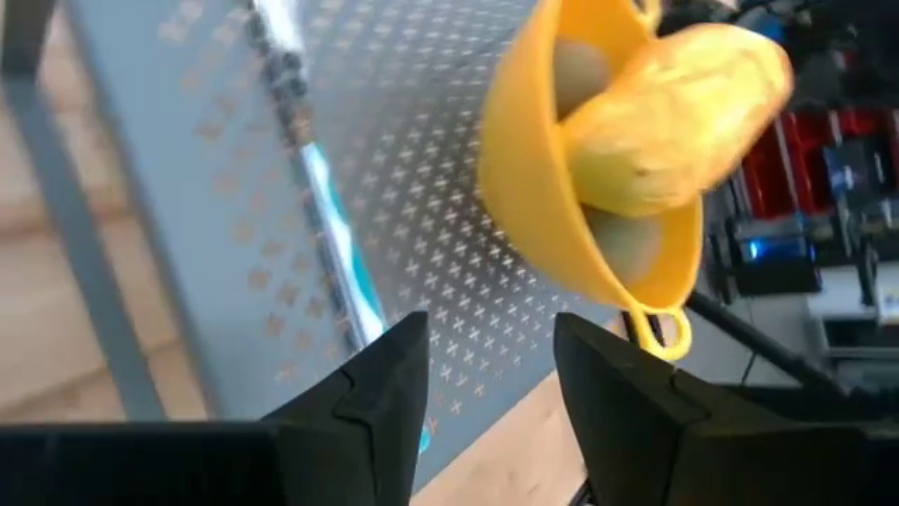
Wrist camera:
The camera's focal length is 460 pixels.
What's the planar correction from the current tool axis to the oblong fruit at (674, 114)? right 61 millimeters / up 49 millimeters
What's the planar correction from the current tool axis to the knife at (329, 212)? left 55 millimeters / up 14 millimeters
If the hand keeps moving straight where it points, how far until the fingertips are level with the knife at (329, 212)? 64 millimeters
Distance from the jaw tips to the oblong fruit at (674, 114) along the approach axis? 56 millimeters
